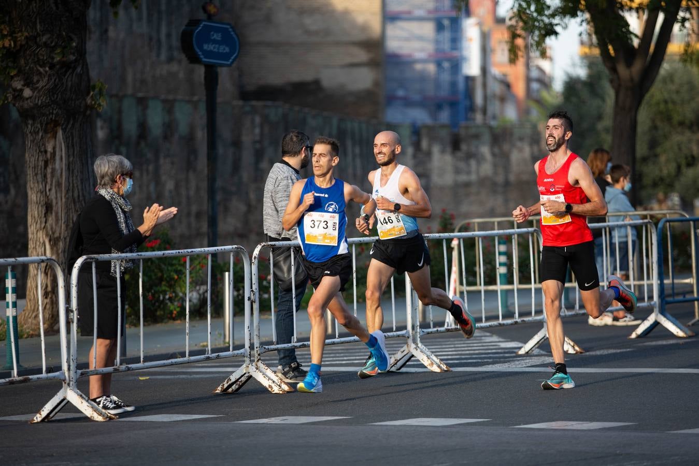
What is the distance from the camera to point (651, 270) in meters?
27.5

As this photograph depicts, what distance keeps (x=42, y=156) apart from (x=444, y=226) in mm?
16517

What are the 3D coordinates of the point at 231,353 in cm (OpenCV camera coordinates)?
(-91, 93, 1850)

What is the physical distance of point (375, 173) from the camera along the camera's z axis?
19.7 m

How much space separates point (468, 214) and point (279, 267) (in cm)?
6013

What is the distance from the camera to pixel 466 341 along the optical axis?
26.6 meters

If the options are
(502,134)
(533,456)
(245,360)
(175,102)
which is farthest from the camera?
(502,134)

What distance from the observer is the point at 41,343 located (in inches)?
683

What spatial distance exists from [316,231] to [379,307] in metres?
1.66

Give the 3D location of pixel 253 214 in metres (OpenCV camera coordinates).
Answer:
(-2.22, -0.43, 55.37)

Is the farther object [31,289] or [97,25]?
[97,25]

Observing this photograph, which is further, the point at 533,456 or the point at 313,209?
the point at 313,209

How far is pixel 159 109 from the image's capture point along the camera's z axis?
1898 inches

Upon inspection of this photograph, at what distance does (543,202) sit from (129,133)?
28409mm

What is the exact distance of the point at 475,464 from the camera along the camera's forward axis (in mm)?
11872

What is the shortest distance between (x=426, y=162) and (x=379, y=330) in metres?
57.6

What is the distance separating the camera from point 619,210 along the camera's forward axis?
1197 inches

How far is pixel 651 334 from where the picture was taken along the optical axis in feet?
87.3

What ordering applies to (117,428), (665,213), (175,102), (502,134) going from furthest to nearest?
1. (502,134)
2. (175,102)
3. (665,213)
4. (117,428)

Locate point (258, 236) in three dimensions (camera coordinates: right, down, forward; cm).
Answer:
(-212, 8, 5605)

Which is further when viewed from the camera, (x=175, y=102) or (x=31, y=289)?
(x=175, y=102)

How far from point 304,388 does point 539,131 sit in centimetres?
6273

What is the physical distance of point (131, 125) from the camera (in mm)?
46190
